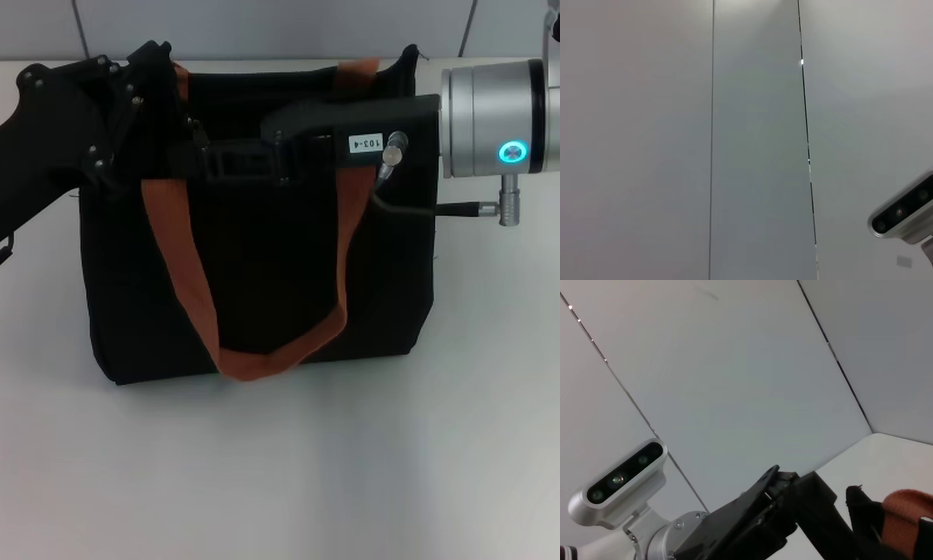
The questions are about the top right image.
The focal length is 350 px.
Could you work out the distance between the pale panelled wall at pixel column 734, row 140 and point column 736, row 232?
(1) 9cm
(2) 16cm
2
Could you work out the distance between point column 775, row 55 and point column 591, row 15?
(1) 211cm
(2) 24cm
(3) 50cm
(4) 102cm
3
Could you work out the distance between point column 777, row 56 and point column 812, row 66?
(1) 4cm
(2) 7cm
(3) 14cm
(4) 2cm
3
Could you work out the distance between point column 828, row 37 and point column 814, row 154?
(1) 10cm
(2) 31cm
(3) 6cm
(4) 18cm
2
Which one is closer up, the pale panelled wall at pixel column 734, row 140 or point column 775, row 55?
(1) the pale panelled wall at pixel column 734, row 140
(2) point column 775, row 55
1
What's the distance to point column 736, row 232 from the camera position?
(1) 60cm
(2) 94cm
1
Check whether the distance from the camera to point column 777, row 56 is below 180cm.
(1) Yes
(2) No
1
